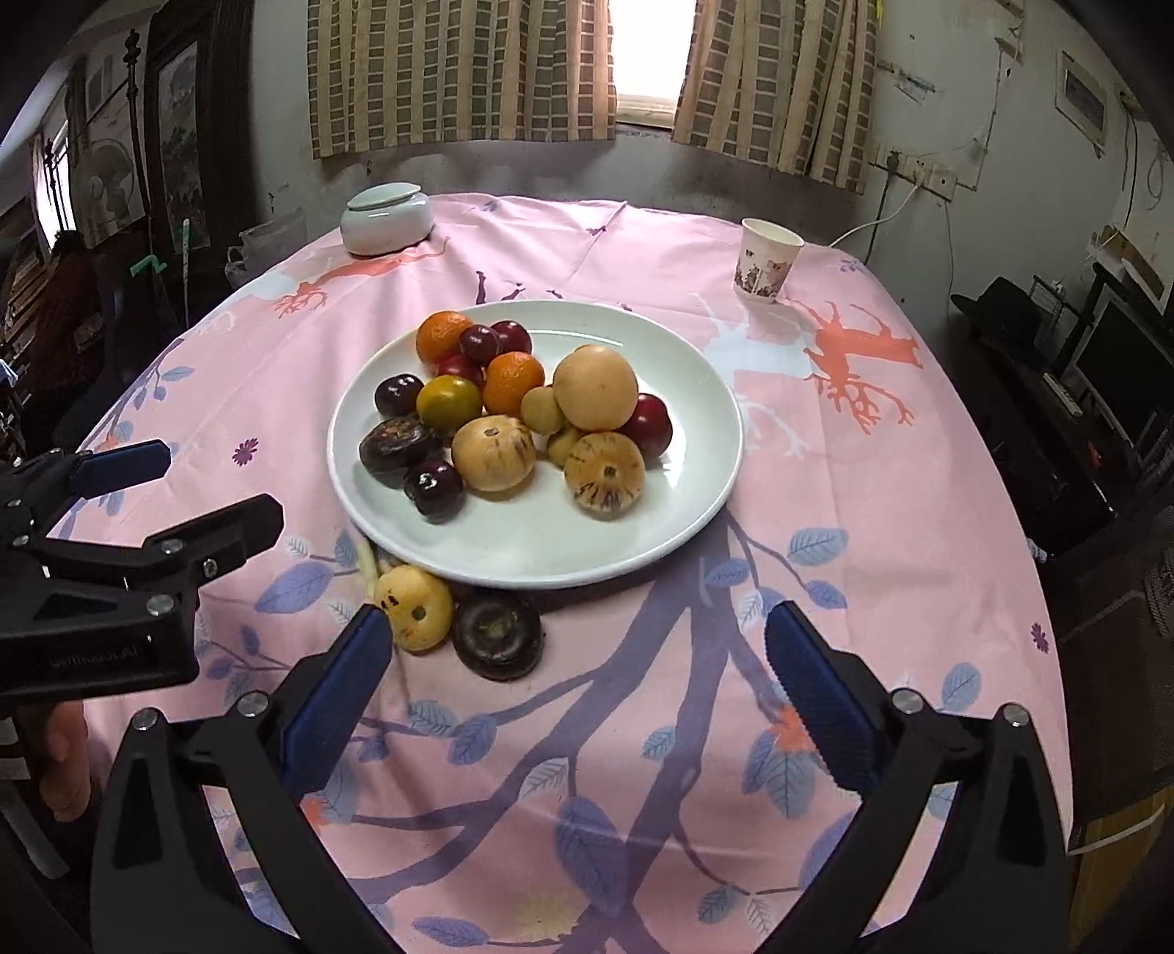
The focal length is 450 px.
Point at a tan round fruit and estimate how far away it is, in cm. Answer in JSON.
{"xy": [596, 389], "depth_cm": 22.2}
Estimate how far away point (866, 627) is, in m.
0.203
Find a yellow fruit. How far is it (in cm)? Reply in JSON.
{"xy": [413, 597], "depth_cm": 18.2}
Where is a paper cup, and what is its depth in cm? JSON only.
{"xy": [768, 253], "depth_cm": 40.3}
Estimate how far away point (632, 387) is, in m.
0.230
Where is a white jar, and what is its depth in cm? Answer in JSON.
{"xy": [389, 216], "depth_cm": 49.2}
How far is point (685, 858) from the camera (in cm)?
13.4
